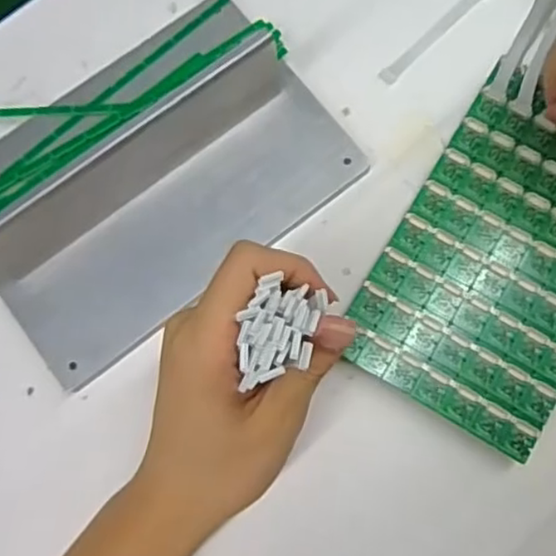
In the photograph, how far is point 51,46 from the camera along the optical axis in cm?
39.2

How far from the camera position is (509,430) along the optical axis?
318 mm

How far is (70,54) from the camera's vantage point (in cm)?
39.2

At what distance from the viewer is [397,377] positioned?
330 mm

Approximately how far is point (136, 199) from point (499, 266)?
19.2 cm

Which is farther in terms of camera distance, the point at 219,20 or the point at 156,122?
the point at 219,20

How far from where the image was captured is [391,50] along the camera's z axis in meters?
0.386

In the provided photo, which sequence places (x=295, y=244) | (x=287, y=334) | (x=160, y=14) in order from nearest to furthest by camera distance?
(x=287, y=334) < (x=295, y=244) < (x=160, y=14)

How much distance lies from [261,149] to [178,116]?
0.178 feet

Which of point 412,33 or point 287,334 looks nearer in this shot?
point 287,334

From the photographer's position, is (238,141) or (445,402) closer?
(445,402)

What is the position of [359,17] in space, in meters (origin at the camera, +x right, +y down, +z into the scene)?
(0.049, -0.157, 0.393)

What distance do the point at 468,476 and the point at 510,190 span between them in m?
0.151

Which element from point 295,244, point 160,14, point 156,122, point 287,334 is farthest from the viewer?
point 160,14

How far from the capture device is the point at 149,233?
0.348 metres

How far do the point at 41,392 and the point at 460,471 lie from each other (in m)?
0.218

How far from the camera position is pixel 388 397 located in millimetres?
339

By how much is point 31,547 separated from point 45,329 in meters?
0.107

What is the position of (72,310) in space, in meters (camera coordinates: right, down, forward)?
(-0.105, 0.017, 0.343)

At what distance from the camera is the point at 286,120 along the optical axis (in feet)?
1.193

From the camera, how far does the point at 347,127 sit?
37.3 centimetres

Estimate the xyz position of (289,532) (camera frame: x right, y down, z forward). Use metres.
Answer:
(0.006, 0.127, 0.331)

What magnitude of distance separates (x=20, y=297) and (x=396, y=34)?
0.260 metres
